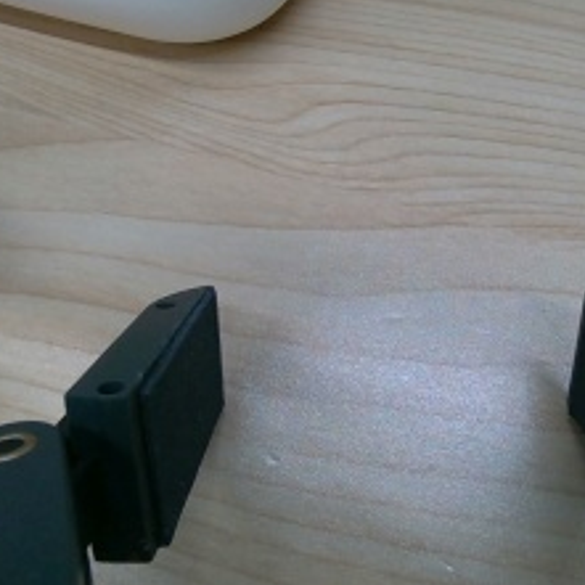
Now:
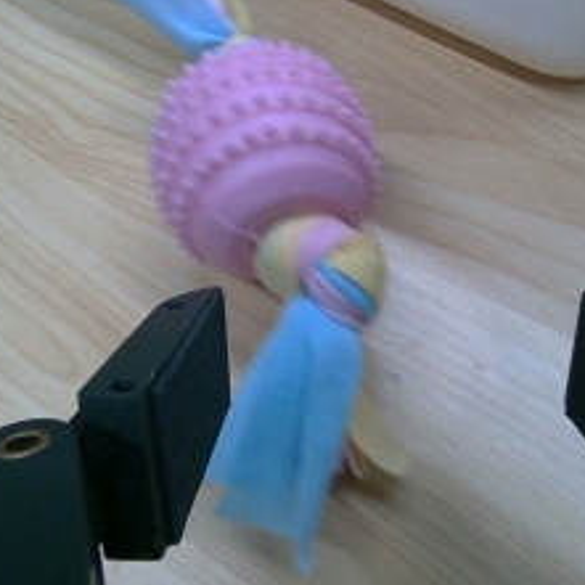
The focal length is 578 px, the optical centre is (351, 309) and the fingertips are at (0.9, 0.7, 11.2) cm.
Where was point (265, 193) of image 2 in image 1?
out of view
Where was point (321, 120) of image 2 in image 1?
out of view
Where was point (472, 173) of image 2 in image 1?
[84, 185]
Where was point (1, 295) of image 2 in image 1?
out of view
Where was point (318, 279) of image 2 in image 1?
out of view
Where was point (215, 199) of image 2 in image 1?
out of view
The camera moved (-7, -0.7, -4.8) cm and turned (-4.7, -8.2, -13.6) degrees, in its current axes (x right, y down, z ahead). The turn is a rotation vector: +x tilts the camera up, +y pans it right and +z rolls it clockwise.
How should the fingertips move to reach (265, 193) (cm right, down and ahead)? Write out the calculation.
Same point in image 1: out of view, so can't triangulate
Depth by eye ≈ 12.9 cm
Right of the camera = (x − centre x) × depth / focal length = (265 − 351) × 12.9 / 578 = -1.9 cm
Down from the camera = (y − centre y) × depth / focal length = (193 − 309) × 12.9 / 578 = -2.6 cm
Offset = (right, down, depth) − fingertips = (-1.9, -2.6, 12.9) − (0.9, 0.7, 11.2) = (-2.8, -3.3, 1.7) cm
If I closed now, would that point be between the fingertips? no
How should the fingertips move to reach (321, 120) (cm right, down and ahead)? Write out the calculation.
Same point in image 1: out of view, so can't triangulate
Depth by eye ≈ 13.2 cm
Right of the camera = (x − centre x) × depth / focal length = (321 − 351) × 13.2 / 578 = -0.7 cm
Down from the camera = (y − centre y) × depth / focal length = (120 − 309) × 13.2 / 578 = -4.3 cm
Offset = (right, down, depth) − fingertips = (-0.7, -4.3, 13.2) − (0.9, 0.7, 11.2) = (-1.6, -5.0, 2.0) cm
If I closed now, would that point be between the fingertips? no
